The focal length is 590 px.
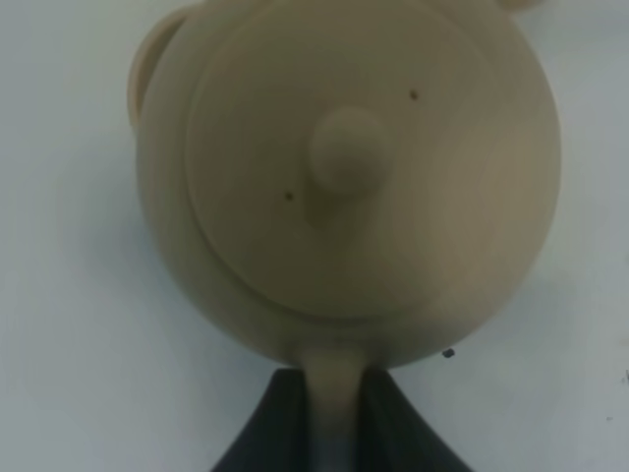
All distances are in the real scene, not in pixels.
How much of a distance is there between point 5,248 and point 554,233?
0.23 metres

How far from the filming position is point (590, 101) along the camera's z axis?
210 mm

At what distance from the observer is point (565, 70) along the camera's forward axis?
212 mm

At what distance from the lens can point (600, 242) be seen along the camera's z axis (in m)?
0.21

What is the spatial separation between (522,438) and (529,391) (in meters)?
0.02

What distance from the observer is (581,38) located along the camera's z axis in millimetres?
209

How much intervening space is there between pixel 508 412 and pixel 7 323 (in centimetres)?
22.2

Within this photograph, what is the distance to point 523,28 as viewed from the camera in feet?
0.71

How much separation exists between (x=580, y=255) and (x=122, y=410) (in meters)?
0.20

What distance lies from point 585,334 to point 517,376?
29 mm

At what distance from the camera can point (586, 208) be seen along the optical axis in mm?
213

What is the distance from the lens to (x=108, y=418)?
262 mm

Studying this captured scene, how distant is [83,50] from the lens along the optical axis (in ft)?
0.86

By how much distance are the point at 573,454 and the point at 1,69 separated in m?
0.28

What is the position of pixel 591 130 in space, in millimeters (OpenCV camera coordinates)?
(95, -38, 211)

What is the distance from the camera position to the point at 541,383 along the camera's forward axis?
224mm

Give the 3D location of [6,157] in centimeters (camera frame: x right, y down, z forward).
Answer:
(-14.0, -3.7, 26.8)

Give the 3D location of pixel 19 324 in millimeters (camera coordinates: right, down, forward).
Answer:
(-137, 39, 274)
